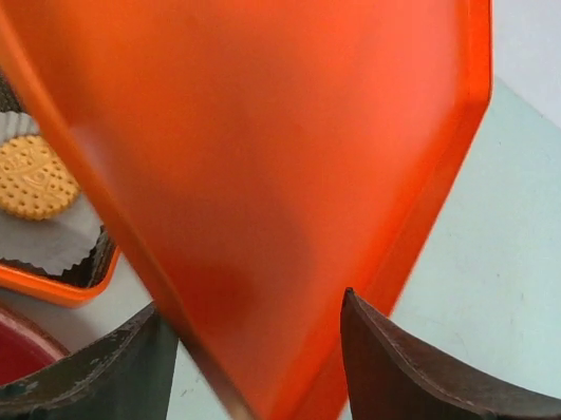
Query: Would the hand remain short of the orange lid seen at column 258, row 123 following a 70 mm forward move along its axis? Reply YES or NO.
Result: NO.
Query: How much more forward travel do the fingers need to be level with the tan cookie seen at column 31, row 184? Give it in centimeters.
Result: 10.4
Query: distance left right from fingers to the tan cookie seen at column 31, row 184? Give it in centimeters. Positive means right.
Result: -12.5
